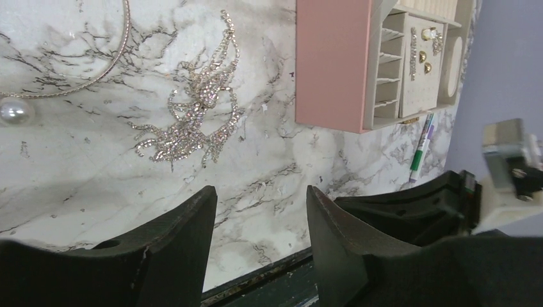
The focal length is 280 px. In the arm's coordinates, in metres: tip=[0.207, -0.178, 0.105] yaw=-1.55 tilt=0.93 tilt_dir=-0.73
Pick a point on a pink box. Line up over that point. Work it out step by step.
Pink box: pixel (332, 22)
Where the gripper would land: (182, 159)
Error right in the picture ≈ 0.119 m
Error up in the picture ≈ 0.110 m
Picture right, in the arm's axes = (cos(yaw), sin(yaw)) = (cos(-1.55), sin(-1.55)) = (0.021, -1.000)
Picture up, in the arm's axes = (-sin(yaw), cos(yaw)) = (1.000, 0.021)
Move = error right * picture right + error up * picture up = 0.119 * (0.021, -1.000) + 0.110 * (1.000, 0.021) = (0.112, -0.117) m
Target = tip + move = (0.207, -0.178) + (0.112, -0.117) = (0.319, -0.295) m
Length of the move = sqrt(0.112^2 + (-0.117)^2) = 0.162 m
Lined up already (within 0.02 m)? 0.162 >= 0.02, so no
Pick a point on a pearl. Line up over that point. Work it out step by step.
Pearl: pixel (17, 113)
Where the gripper would land: (182, 159)
Error right in the picture ≈ -0.089 m
Error up in the picture ≈ 0.042 m
Picture right, in the arm's axes = (cos(yaw), sin(yaw)) = (cos(-1.55), sin(-1.55)) = (0.021, -1.000)
Picture up, in the arm's axes = (-sin(yaw), cos(yaw)) = (1.000, 0.021)
Move = error right * picture right + error up * picture up = -0.089 * (0.021, -1.000) + 0.042 * (1.000, 0.021) = (0.040, 0.090) m
Target = tip + move = (0.207, -0.178) + (0.040, 0.090) = (0.247, -0.088) m
Length of the move = sqrt(0.040^2 + 0.090^2) = 0.098 m
Lined up already (within 0.02 m)? 0.098 >= 0.02, so no
